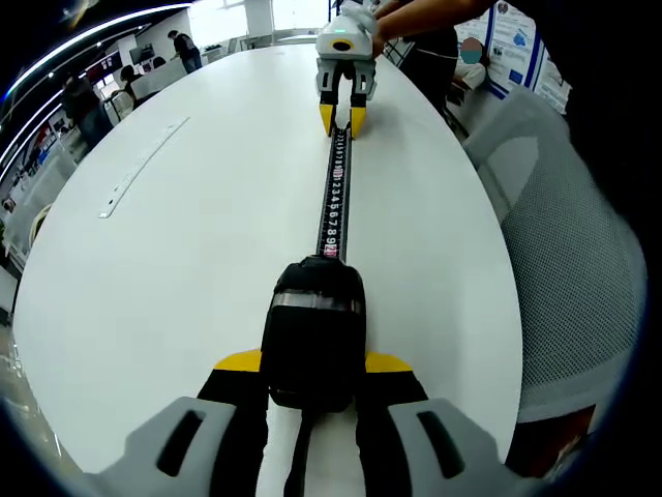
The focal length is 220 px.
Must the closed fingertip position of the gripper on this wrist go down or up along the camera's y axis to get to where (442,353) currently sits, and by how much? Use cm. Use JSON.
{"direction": "down", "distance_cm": 2.6}

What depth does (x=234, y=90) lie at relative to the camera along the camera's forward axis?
44.9 centimetres

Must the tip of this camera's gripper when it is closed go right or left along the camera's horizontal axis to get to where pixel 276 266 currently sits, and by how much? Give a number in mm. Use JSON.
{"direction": "left", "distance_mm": 42}

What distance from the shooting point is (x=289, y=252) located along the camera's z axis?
195mm

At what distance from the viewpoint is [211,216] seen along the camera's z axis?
0.708 ft

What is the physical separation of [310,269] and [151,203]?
0.278m

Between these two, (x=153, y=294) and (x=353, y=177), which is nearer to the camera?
(x=153, y=294)

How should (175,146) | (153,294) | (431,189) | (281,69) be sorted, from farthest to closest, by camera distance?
(281,69) → (175,146) → (431,189) → (153,294)

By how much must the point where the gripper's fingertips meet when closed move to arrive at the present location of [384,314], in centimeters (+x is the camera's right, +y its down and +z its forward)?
(4.8, -0.9, 5.2)

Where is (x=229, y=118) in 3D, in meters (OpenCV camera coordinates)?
(-0.179, -0.263, 0.342)

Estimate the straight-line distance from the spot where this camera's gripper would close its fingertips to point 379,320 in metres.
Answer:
0.066

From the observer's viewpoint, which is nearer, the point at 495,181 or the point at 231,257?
the point at 231,257

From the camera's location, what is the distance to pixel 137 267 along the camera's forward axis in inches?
7.24

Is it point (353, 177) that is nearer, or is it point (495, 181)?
point (353, 177)

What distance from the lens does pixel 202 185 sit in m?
0.242

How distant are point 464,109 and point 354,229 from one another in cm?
243.9

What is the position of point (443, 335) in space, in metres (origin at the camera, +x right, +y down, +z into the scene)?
(0.105, 0.071, 0.156)

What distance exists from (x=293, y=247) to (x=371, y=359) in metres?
0.128

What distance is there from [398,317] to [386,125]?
0.314 metres

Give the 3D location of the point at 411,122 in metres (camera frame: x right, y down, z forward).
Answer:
(0.171, -0.245, 0.332)

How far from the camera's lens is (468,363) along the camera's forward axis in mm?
141

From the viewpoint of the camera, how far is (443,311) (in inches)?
6.57

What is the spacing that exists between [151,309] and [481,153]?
1.769 feet

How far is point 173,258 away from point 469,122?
2.508 m

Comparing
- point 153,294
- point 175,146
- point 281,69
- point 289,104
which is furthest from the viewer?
point 281,69

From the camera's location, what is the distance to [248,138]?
0.967ft

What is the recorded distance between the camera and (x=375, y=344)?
6.11 inches
